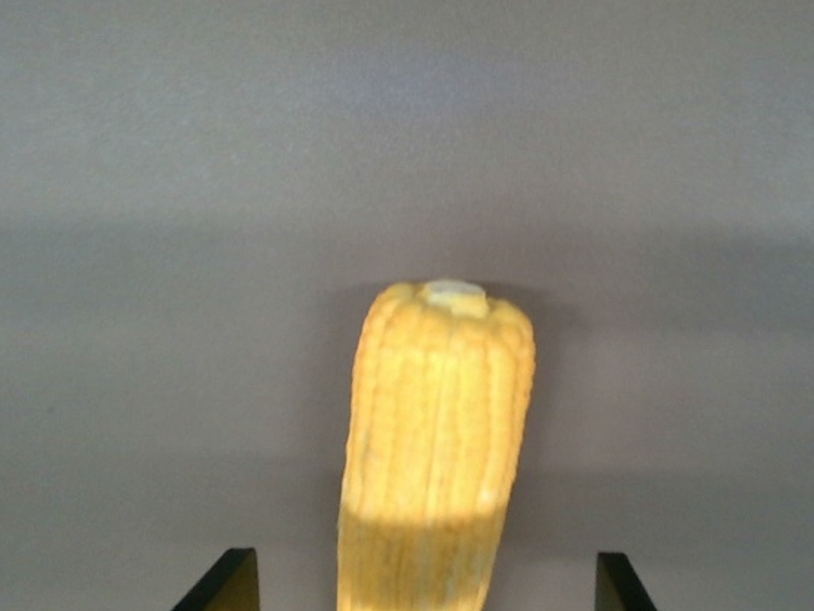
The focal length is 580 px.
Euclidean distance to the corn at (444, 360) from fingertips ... 2.5 inches
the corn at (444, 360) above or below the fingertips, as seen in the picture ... above
